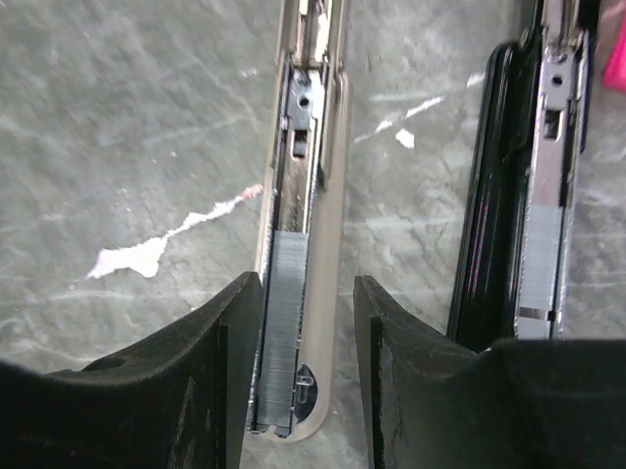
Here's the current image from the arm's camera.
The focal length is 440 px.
Which is further off, the surface at <203, 331> or the surface at <545, 36>?
Measured from the camera, the farther of the surface at <203, 331> and the surface at <545, 36> is the surface at <545, 36>.
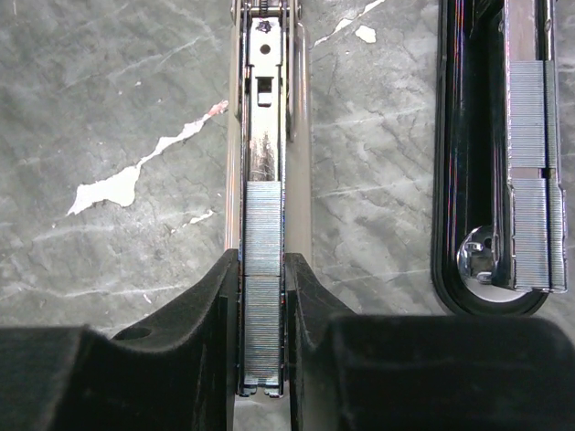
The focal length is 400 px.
Which is further off, the surface at <20, 42> or the surface at <241, 251>?
Measured from the camera, the farther of the surface at <20, 42> and the surface at <241, 251> is the surface at <20, 42>.
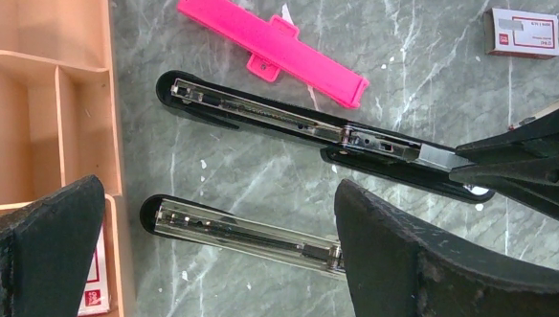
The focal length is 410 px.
Which is further off, the surface at <132, 170> or the surface at <434, 231>?
Measured from the camera, the farther of the surface at <132, 170> and the surface at <434, 231> is the surface at <132, 170>.
